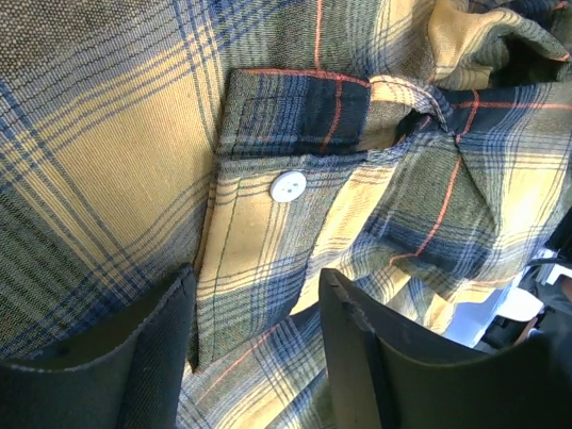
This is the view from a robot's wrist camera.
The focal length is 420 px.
Q1. what is distance of the buttoned cuff at x=288, y=186 to the camera
Measure in cm. No need to be exact.
A1. approx. 14 centimetres

Q2. I'd like to know which is nearer the camera: the spot at pixel x=107, y=98 or the spot at pixel x=494, y=258.
A2. the spot at pixel x=107, y=98

Q3. Based on this photo, what's the distance between the spot at pixel x=341, y=44 and the buttoned cuff at x=288, y=186 in cm? No need to be exact.
A3. approx. 5 centimetres

Q4. What's the camera's distance to the spot at pixel x=210, y=346 in cm? No need to be exact.
A4. approx. 17 centimetres

Q5. Give an estimate of the distance between the spot at pixel x=22, y=20 and the spot at pixel x=210, y=346. Measure in cm. No need to be exact.
A5. approx. 13 centimetres

Q6. The spot at pixel x=453, y=235 is how far from the camera in cm? No need to be exact.
A6. approx. 22 centimetres

Q7. Can you measure the spot at pixel x=453, y=235 to the spot at pixel x=107, y=98 in cm? No need to be exact.
A7. approx. 18 centimetres

